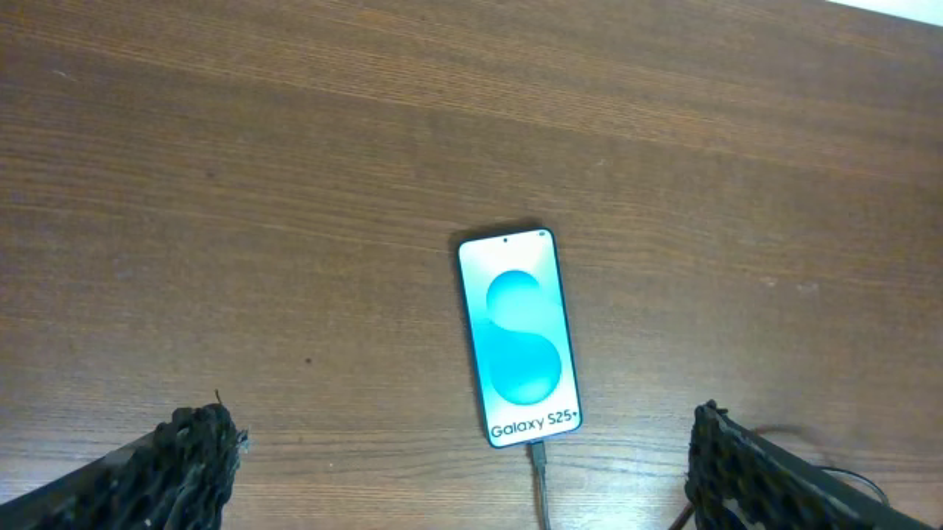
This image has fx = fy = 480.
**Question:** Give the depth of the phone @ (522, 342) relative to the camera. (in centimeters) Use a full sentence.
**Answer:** The distance between the camera and the phone @ (522, 342) comes out to 36.1 cm.

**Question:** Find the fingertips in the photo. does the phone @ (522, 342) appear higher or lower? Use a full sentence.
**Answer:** In the photo, the phone @ (522, 342) appears higher than the fingertips.

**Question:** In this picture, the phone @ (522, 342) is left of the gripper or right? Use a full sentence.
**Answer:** The lateral correction needed for the phone @ (522, 342) is to the right.

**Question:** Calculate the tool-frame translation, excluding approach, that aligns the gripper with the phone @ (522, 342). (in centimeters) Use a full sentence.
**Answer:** The alignment correction needed for the phone @ (522, 342) in gripper coordinates is 3.7 cm right and 13.8 cm down.

